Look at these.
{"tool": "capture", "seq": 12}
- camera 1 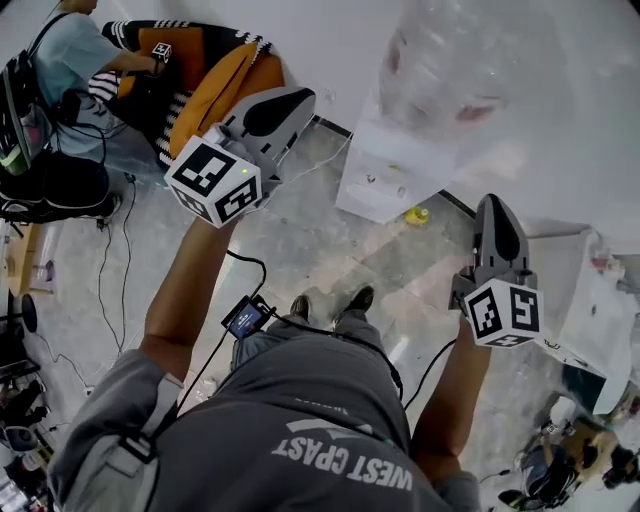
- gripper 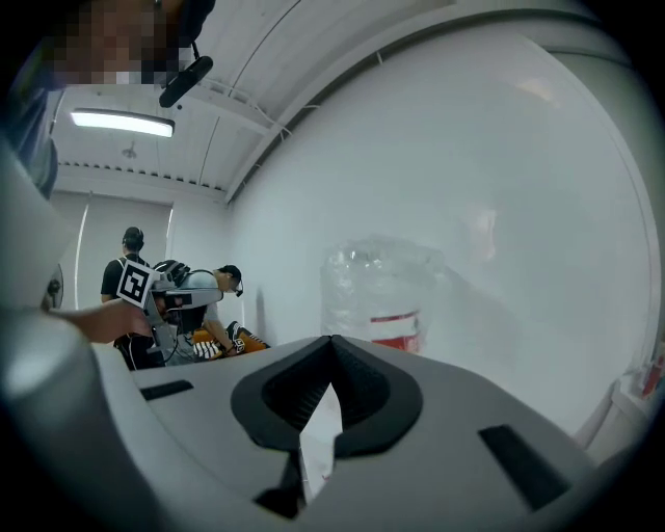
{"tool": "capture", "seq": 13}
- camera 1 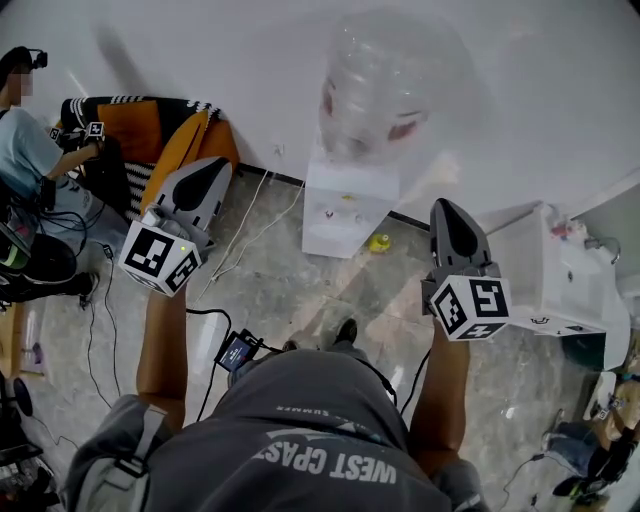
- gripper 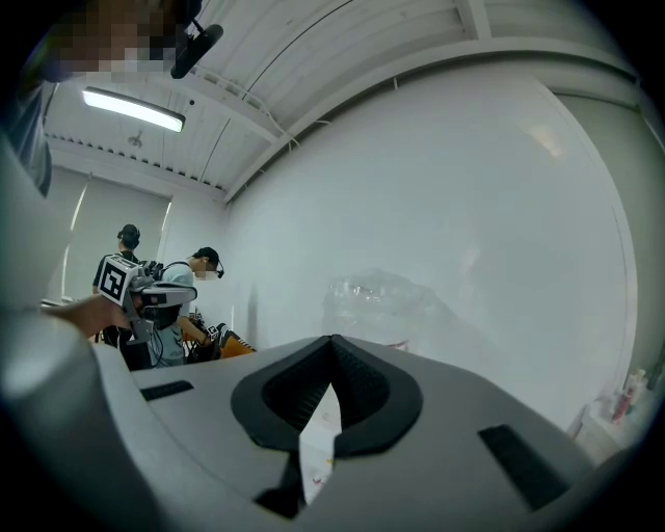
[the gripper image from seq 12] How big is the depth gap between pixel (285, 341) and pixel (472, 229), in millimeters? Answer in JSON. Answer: {"answer_mm": 641}
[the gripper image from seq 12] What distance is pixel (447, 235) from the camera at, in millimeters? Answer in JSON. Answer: {"answer_mm": 440}
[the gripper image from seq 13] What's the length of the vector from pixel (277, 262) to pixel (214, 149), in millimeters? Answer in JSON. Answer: {"answer_mm": 1800}
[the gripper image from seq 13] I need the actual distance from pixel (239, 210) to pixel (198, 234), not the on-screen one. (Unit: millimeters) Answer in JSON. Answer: {"answer_mm": 861}
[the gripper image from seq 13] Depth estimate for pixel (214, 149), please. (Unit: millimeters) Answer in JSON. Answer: {"answer_mm": 1413}
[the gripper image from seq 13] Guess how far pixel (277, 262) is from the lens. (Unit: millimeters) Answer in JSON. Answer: {"answer_mm": 1132}
